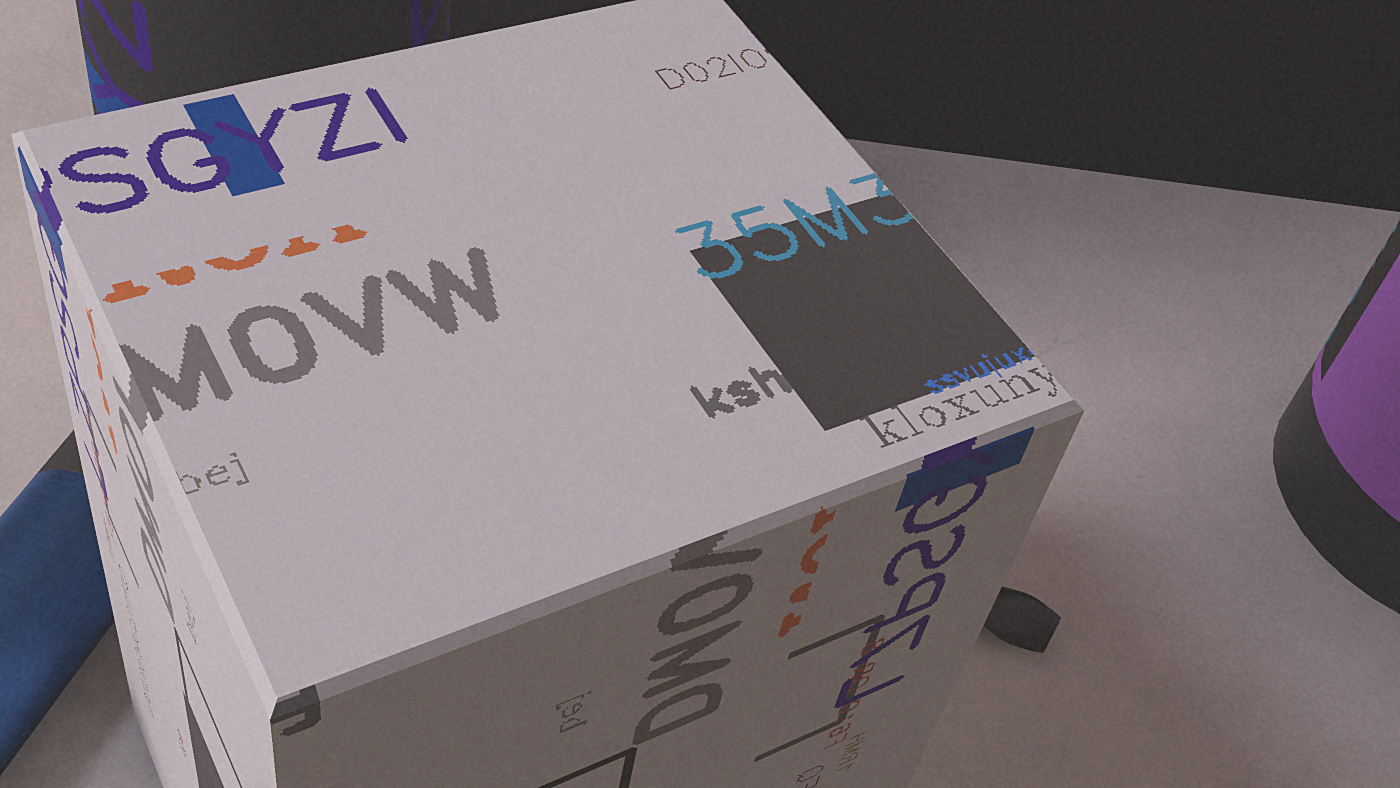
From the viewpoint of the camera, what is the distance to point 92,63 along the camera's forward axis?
0.674 ft

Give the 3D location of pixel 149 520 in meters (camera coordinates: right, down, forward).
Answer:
(-0.042, 0.010, 0.128)

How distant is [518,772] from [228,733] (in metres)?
0.022

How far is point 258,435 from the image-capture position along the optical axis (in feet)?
0.381

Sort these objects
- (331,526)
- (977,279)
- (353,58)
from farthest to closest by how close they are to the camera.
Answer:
1. (977,279)
2. (353,58)
3. (331,526)

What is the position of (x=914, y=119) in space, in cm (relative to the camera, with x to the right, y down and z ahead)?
(3.8, -4.8, 29.1)

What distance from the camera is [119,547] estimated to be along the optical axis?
155 mm

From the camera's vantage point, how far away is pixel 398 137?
13.9 centimetres

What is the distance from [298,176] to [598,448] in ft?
0.119

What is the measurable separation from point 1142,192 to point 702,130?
170 millimetres

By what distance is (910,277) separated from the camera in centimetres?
13.6

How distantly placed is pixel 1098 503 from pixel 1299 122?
0.089 m

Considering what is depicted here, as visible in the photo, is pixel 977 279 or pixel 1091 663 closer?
pixel 1091 663

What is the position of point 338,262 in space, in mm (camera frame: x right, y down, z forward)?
(-28, -10, 128)

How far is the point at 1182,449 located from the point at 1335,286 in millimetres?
54

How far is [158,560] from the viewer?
130mm

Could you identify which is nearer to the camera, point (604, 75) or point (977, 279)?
point (604, 75)

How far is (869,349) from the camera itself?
130 mm

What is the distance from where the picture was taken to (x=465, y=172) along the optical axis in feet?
0.451

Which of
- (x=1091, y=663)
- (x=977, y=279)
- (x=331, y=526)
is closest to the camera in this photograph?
(x=331, y=526)

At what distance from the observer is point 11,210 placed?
10.00 inches

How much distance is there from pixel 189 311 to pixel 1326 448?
0.569ft

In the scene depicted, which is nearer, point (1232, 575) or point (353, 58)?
point (353, 58)
